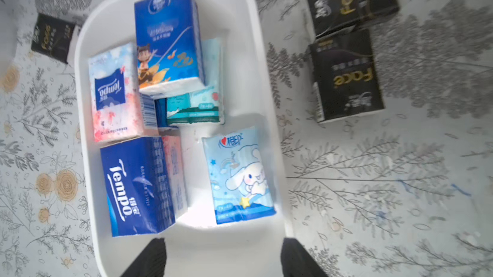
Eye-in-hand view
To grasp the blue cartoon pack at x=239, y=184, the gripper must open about five centimetres.
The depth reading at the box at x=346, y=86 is sixteen centimetres.
